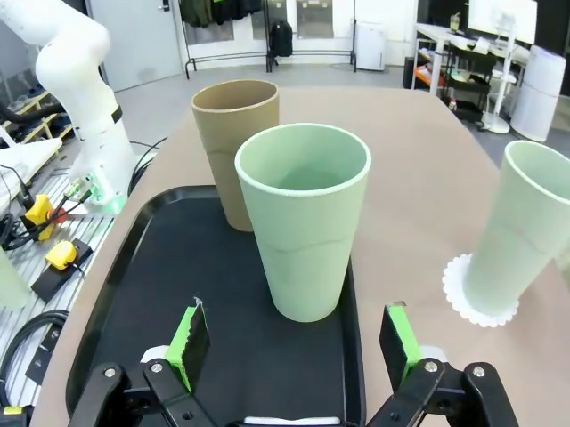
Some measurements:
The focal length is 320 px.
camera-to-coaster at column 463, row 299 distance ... 0.29 m.
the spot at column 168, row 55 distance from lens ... 3.47 m.
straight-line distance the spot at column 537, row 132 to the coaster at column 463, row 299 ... 2.82 m.
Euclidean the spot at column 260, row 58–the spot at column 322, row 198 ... 4.03 m.
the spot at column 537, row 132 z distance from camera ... 2.10 m.
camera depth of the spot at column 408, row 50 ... 3.40 m.
